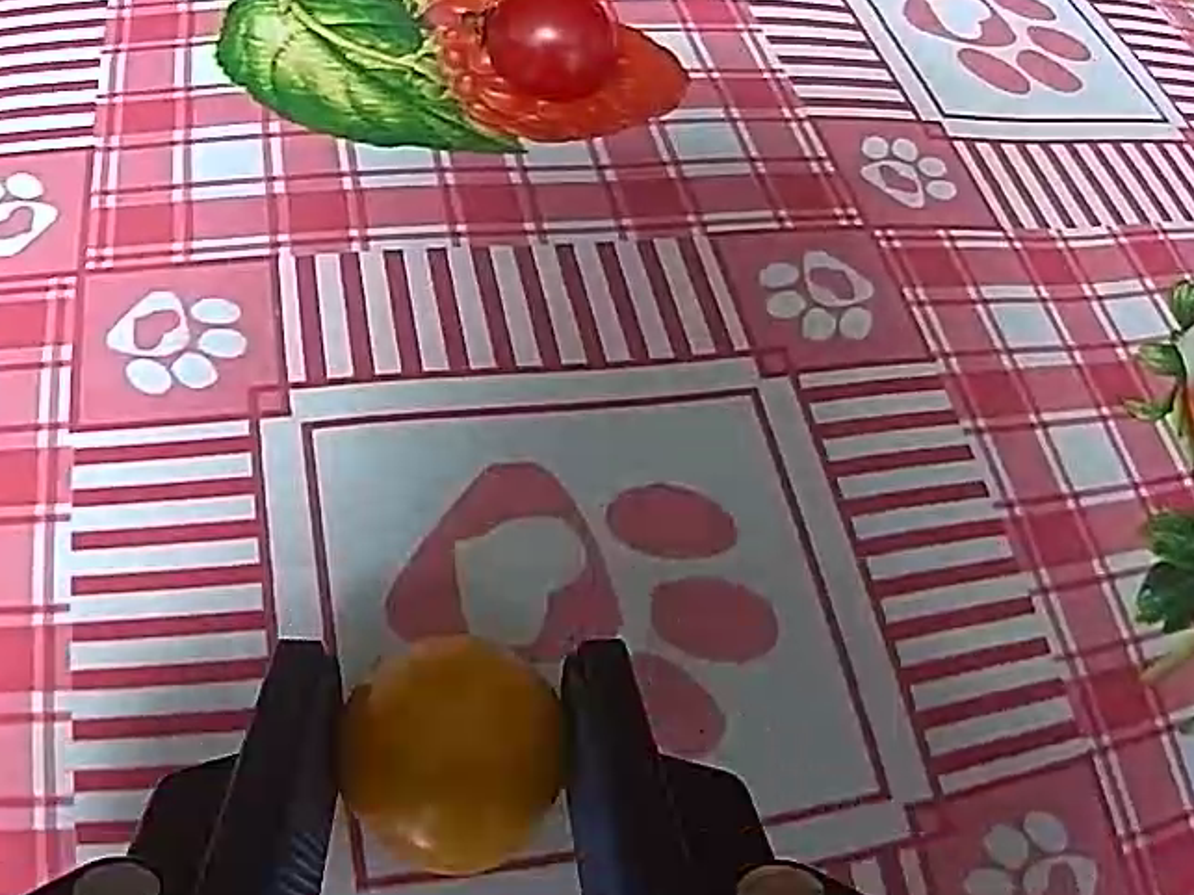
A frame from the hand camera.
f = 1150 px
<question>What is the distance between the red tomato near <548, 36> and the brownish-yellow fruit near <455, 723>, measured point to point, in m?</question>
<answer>0.120 m</answer>
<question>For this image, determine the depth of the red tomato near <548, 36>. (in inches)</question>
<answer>7.3 in</answer>
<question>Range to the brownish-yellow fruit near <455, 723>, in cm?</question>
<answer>11.1 cm</answer>
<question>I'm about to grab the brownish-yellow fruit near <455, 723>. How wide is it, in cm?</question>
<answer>2.3 cm</answer>
